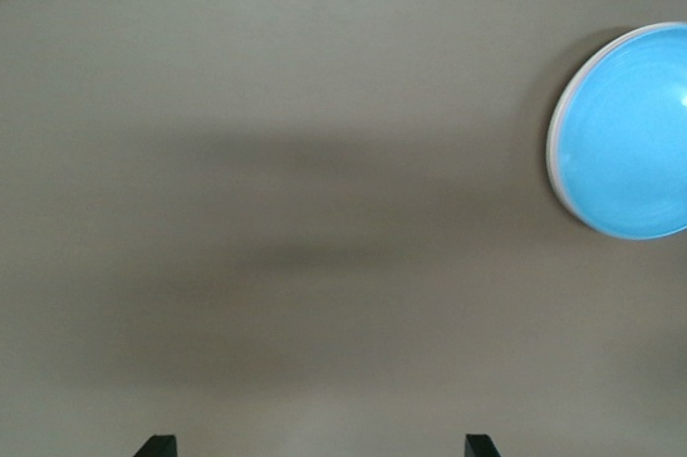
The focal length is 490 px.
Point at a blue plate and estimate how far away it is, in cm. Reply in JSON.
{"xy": [648, 139], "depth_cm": 48.4}
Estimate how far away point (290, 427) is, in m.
0.60
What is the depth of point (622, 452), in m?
0.67
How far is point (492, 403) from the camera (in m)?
0.61
